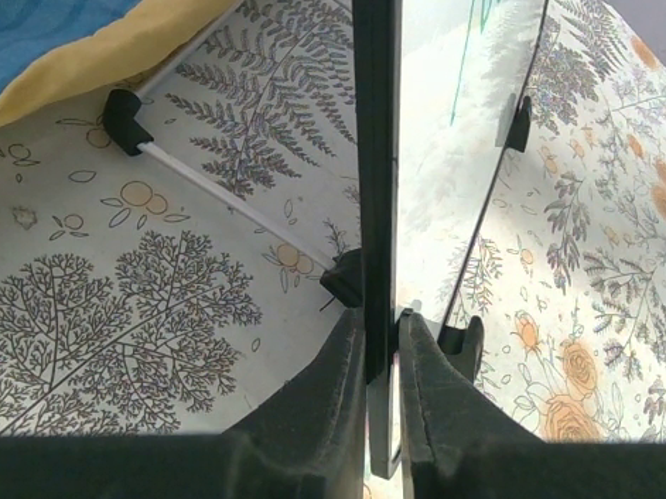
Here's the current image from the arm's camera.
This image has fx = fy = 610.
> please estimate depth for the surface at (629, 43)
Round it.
~23 in
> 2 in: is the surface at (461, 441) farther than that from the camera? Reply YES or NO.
YES
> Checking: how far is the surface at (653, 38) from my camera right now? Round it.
~26 in
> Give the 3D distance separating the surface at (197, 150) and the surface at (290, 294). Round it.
~3 in
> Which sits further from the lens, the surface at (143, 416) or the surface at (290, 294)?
the surface at (290, 294)
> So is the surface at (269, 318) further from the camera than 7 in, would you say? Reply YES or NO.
YES
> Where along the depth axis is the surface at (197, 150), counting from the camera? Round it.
~10 in
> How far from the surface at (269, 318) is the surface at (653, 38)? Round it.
~25 in
